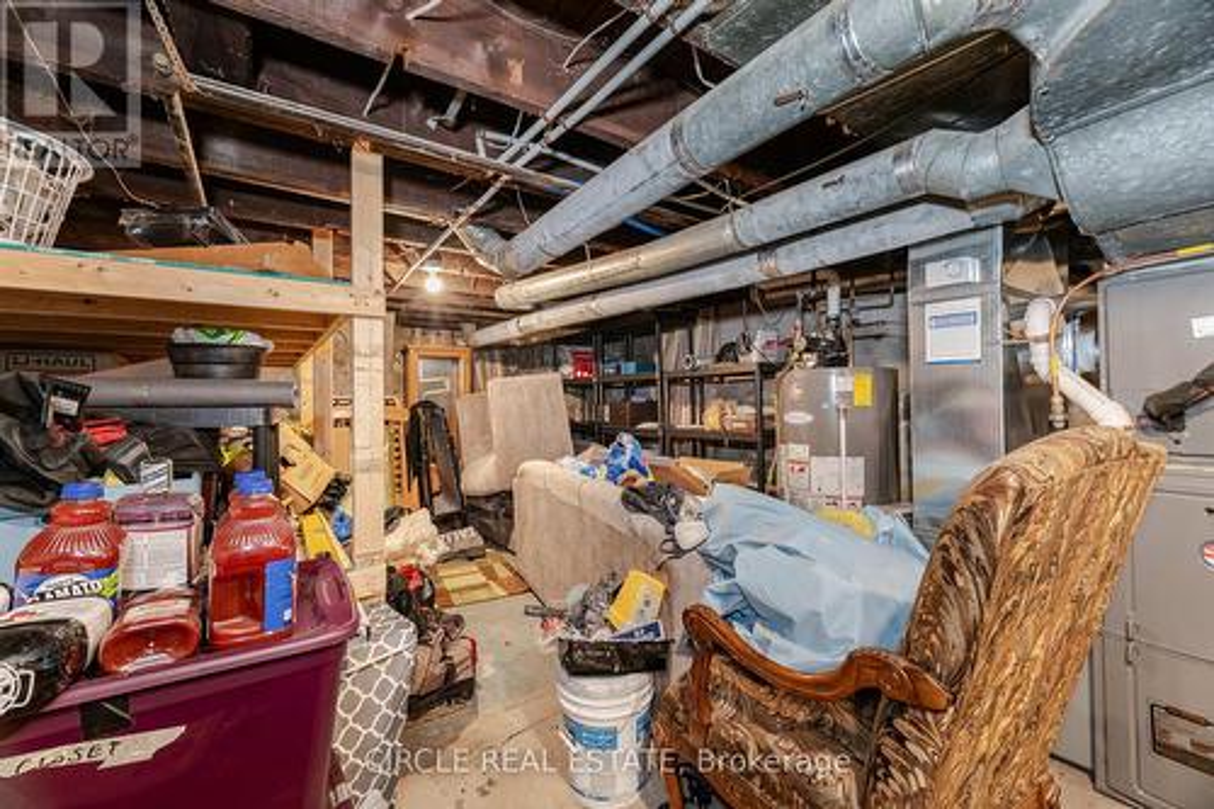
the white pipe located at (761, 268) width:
11cm.
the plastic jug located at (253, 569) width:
14cm.
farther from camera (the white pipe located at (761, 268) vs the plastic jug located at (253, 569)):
The white pipe.
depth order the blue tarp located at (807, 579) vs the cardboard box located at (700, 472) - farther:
The cardboard box.
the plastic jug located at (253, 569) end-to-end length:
27cm.
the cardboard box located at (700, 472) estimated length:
47cm.
